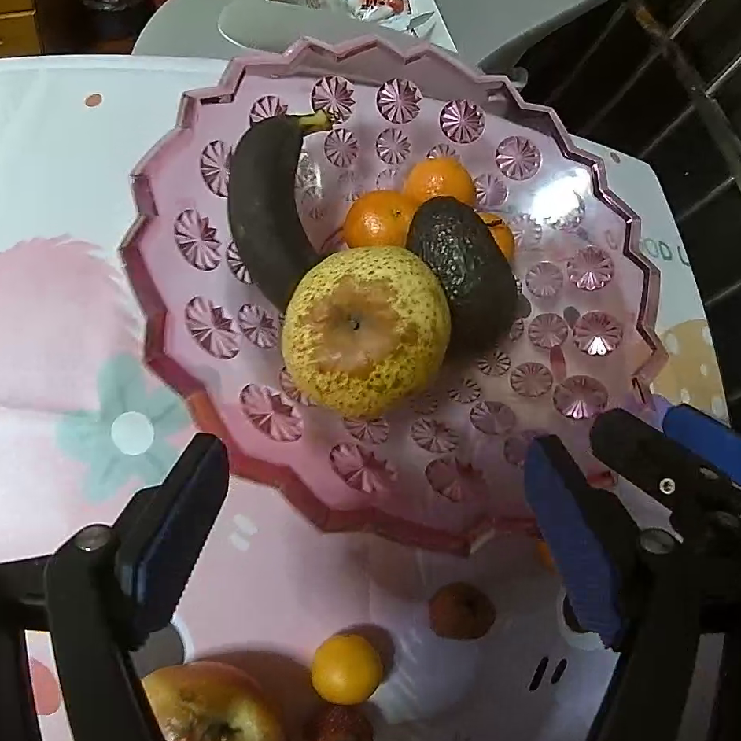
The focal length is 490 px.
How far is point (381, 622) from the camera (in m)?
0.201
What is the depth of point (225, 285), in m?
0.209
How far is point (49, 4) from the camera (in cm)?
82.1
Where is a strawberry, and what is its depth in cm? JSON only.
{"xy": [340, 732], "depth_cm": 15.2}
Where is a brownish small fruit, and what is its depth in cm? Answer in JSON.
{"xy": [460, 610], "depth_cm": 19.0}
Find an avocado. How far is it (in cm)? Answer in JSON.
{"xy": [464, 272], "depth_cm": 21.7}
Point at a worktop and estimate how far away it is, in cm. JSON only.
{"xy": [4, 288], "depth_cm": 20.5}
